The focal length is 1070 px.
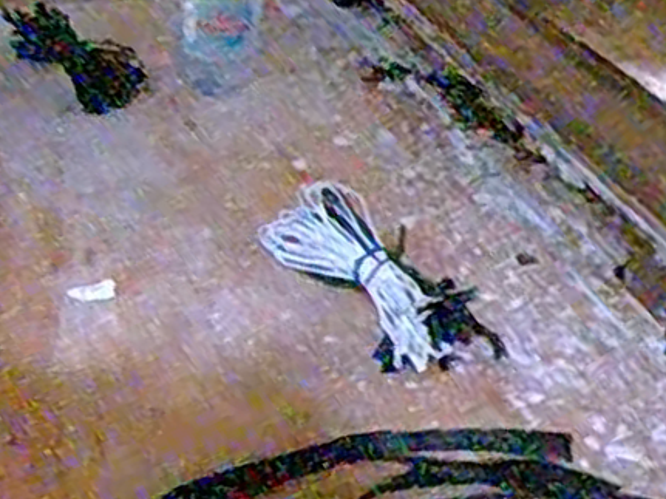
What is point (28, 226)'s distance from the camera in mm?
694

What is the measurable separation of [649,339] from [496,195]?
0.163 meters

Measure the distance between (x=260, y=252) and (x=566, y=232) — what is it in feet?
0.761

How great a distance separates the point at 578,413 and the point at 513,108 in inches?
11.33

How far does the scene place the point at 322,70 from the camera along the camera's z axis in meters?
0.943

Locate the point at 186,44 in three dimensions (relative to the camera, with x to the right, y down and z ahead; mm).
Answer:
(-118, -165, 855)

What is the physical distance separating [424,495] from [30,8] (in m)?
0.504

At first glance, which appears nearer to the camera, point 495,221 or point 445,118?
point 495,221

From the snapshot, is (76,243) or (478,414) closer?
(478,414)

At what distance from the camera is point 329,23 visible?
3.085 feet

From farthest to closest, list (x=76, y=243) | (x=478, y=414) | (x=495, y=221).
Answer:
1. (x=495, y=221)
2. (x=76, y=243)
3. (x=478, y=414)

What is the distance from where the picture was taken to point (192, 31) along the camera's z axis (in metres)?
0.842

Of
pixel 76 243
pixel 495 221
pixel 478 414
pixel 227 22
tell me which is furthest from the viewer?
pixel 227 22

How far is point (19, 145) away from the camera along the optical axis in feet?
2.501

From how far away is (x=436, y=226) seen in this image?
752 millimetres

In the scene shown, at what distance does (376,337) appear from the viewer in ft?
2.071

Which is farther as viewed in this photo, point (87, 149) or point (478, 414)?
point (87, 149)

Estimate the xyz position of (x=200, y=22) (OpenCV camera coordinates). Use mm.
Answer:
(-104, -179, 837)

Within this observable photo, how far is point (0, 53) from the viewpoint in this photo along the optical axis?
83.8 cm

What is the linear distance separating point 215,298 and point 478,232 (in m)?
0.206

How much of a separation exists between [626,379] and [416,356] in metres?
0.133

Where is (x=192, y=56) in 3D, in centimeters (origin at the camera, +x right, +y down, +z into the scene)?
(-11.5, -15.8, 86.9)

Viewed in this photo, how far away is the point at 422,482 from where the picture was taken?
1.806ft
